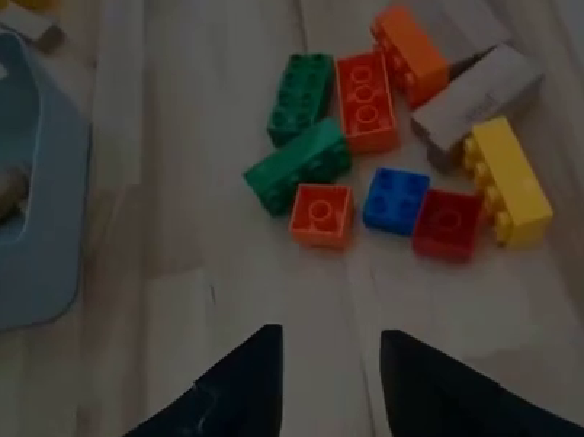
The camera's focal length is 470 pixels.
Prompt: Which edge of the image, right or left, should be trimmed inward to remove the blue brick seen at (x=398, y=186) while keeping the yellow brick seen at (x=496, y=161)? Format: JSON
Response: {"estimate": "left"}

Prompt: For a person facing the camera, which one is on their left, the blue brick seen at (x=398, y=186) or the yellow brick seen at (x=496, y=161)? Format: JSON
Response: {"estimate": "the yellow brick"}

Prompt: Right or left: which direction should I push the orange brick seen at (x=419, y=64) to close its gap with the photo's centre line? Format: JSON
Response: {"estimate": "left"}

Prompt: Looking from the camera, on which side of the green brick seen at (x=311, y=160) would you find the orange brick seen at (x=419, y=64), left or right? Format: JSON
Response: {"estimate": "right"}

Prompt: Looking from the bottom of the picture upward, is the orange brick seen at (x=419, y=64) seen later than the green brick seen at (x=311, y=160)? Format: JSON
Response: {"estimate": "yes"}

